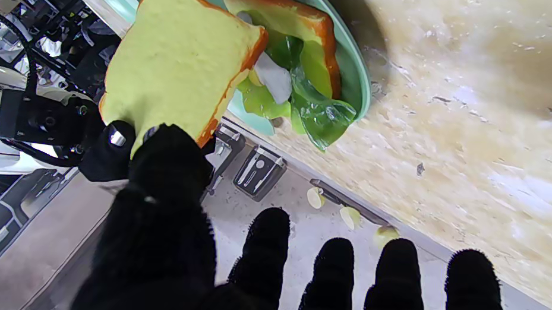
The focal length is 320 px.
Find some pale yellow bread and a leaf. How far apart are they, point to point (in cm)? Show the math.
Pale yellow bread: at (190, 50), depth ≈ 21.9 cm
Leaf: at (327, 115), depth ≈ 28.0 cm
Gap in the image plane ≈ 10.4 cm
Depth gap = 28.0 - 21.9 = 6.1 cm
Total distance = √(gap in the image plane² + depth gap²) = √(10.4² + 6.1²) = 12.1 cm
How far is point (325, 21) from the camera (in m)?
0.214
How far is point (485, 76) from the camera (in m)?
0.180
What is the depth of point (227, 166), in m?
0.763
